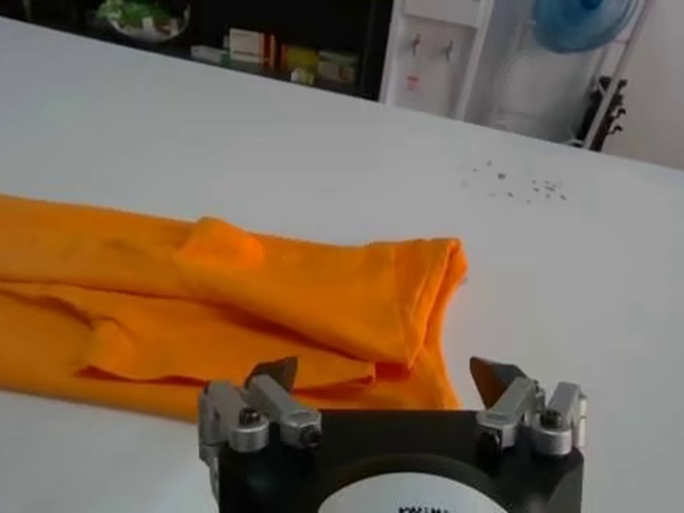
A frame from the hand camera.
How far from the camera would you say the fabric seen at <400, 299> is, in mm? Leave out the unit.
310
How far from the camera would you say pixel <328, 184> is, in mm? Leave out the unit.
452
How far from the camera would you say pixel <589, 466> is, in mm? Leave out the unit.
238
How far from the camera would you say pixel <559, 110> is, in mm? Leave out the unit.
1788
